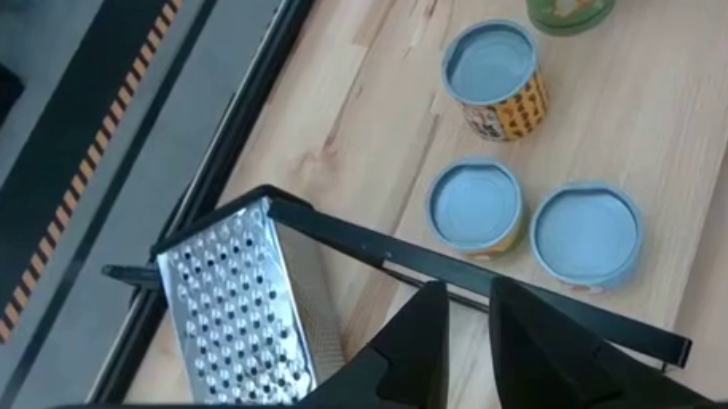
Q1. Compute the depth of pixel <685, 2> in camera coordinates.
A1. About 34.6 cm.

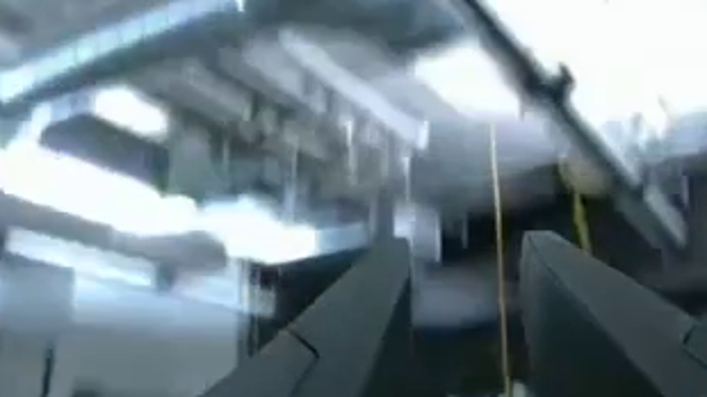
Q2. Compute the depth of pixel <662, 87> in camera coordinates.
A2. About 306.4 cm.

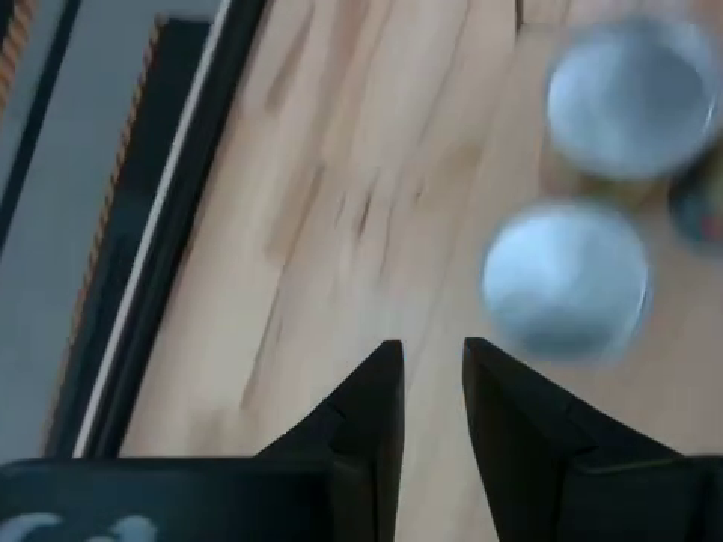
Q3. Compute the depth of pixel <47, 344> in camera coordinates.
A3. About 160.7 cm.

